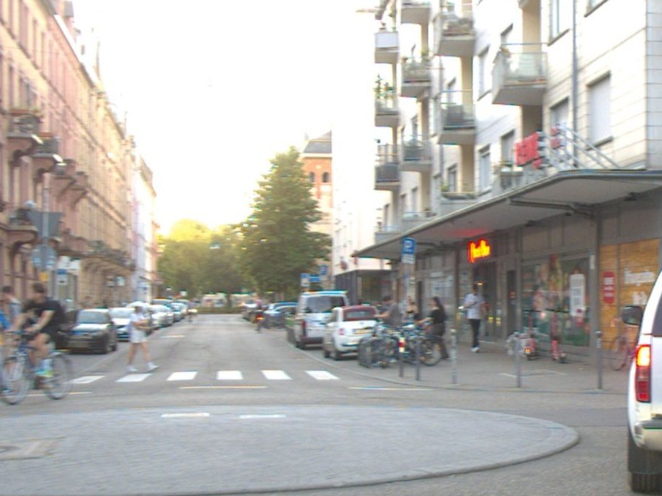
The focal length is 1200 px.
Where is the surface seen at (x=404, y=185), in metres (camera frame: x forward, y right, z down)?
(51.66, 3.14, -2.58)

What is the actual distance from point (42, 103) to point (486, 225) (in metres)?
32.2

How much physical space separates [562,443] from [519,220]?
2128 cm

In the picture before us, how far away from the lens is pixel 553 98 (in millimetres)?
28297

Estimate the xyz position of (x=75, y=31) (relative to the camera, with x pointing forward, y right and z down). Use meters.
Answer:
(75.63, -15.20, -12.38)

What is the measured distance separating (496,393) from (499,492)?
407 inches

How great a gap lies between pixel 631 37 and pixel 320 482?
1577 cm

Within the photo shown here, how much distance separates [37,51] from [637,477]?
54.0m

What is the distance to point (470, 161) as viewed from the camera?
1542 inches

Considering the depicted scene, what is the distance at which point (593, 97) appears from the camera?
2564 centimetres

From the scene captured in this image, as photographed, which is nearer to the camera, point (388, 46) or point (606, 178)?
point (606, 178)

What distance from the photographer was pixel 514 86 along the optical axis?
29.0 metres

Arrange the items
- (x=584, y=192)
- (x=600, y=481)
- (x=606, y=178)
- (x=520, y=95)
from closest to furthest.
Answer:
(x=600, y=481) < (x=606, y=178) < (x=584, y=192) < (x=520, y=95)

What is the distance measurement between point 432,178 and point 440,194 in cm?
81

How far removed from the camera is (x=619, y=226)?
971 inches

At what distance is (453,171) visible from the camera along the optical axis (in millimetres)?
41546

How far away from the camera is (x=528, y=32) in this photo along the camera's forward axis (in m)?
31.3

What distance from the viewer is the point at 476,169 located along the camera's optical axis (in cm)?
3670

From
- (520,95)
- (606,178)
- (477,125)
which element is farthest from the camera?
(477,125)

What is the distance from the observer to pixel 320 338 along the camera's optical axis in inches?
1702

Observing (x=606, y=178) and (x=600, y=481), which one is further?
(x=606, y=178)

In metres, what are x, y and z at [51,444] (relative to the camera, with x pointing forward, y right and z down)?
(11.87, -2.64, 1.79)

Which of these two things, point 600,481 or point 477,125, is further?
point 477,125
